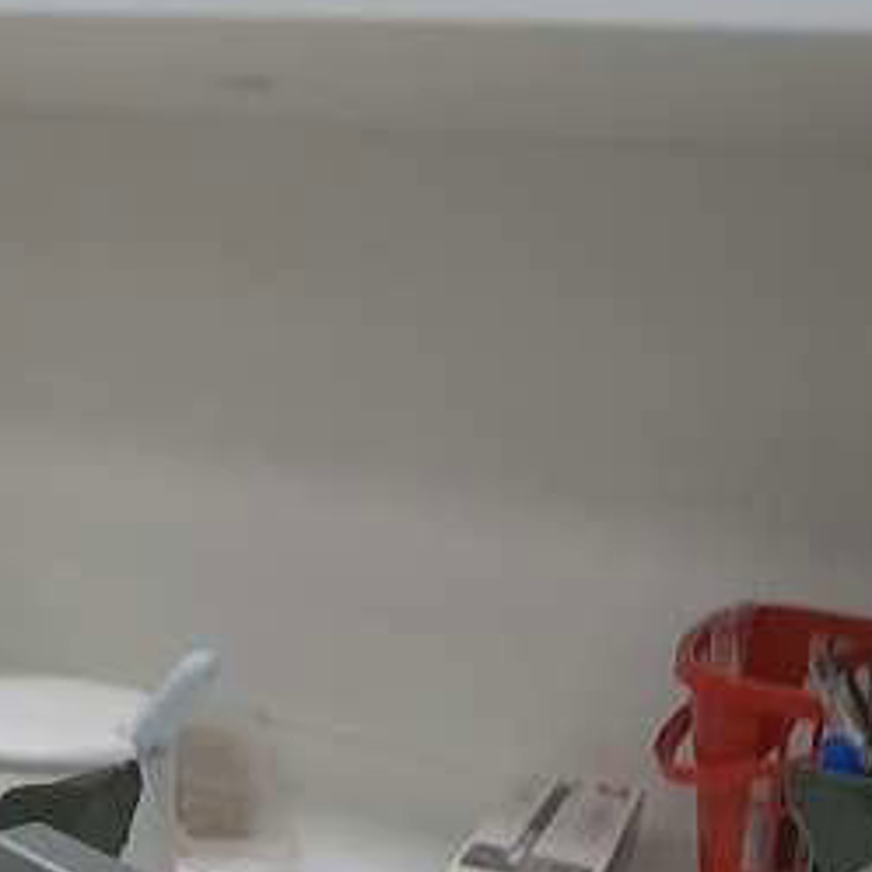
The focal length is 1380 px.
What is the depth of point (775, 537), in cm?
65.1
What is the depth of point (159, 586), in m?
0.783
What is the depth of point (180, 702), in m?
0.405
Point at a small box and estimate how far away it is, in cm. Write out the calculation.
Location: (544, 852)
Edges: (464, 843), (625, 843)
Size in the image = 625 - 464 = 161 px
True size ~ 7.0 cm
Distance from the camera = focal length * true size / size in the image = 1380 * 7.0 / 161 = 60.0 cm
